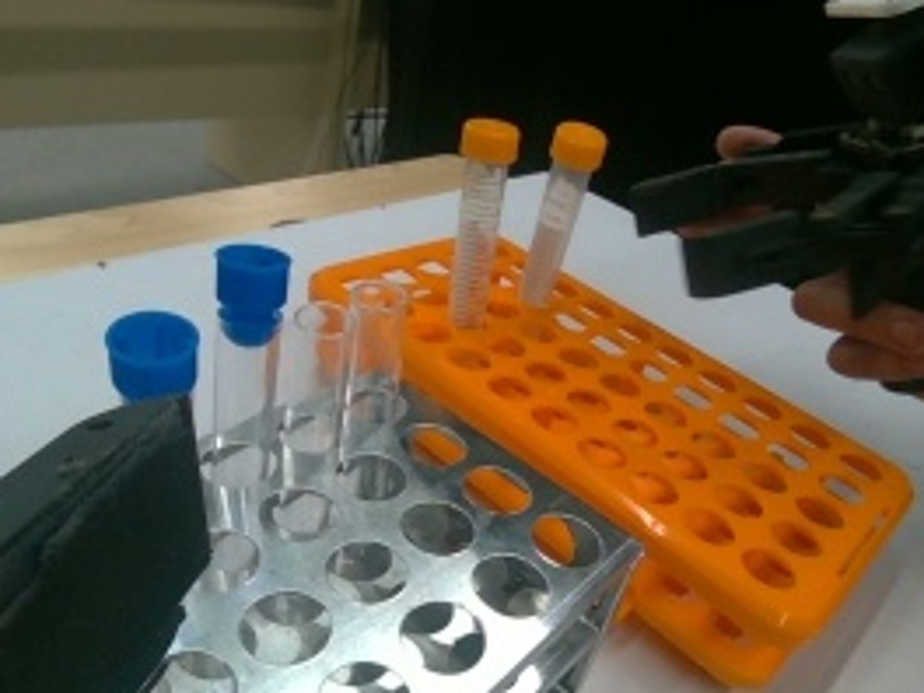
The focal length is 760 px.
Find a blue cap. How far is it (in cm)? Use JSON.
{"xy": [148, 337], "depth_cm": 14.6}
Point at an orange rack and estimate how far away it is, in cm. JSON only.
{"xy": [761, 505], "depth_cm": 26.6}
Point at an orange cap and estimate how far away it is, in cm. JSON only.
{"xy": [488, 134], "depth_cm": 27.9}
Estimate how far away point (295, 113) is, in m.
1.80
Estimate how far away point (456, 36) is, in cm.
140.0
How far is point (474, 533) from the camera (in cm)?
18.9
